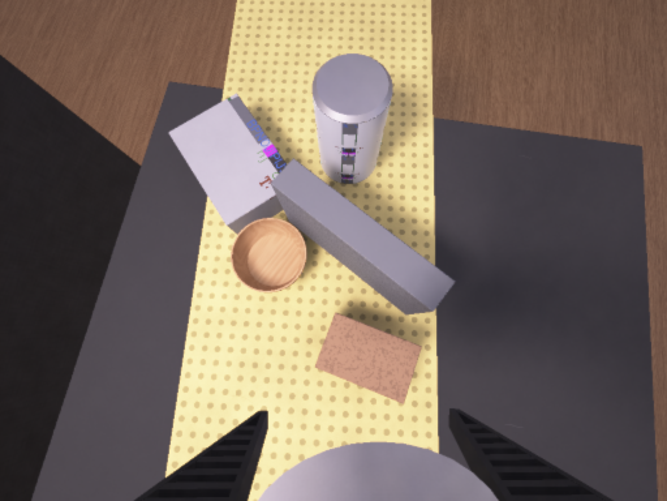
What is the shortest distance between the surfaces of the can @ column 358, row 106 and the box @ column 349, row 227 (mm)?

39mm

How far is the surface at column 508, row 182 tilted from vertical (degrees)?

90 deg

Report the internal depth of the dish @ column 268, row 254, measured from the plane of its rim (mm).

28mm

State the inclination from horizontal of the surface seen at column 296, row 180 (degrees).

0 deg

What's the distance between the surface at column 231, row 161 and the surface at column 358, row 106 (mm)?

148mm

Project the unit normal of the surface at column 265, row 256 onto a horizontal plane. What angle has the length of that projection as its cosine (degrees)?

90 deg

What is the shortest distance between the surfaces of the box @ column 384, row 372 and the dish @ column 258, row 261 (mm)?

50mm

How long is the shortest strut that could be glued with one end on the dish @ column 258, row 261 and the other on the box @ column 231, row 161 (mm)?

6mm

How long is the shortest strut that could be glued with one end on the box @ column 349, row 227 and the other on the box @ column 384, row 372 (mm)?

25mm

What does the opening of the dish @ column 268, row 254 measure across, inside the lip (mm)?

73mm

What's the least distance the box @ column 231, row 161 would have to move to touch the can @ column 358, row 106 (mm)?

37mm

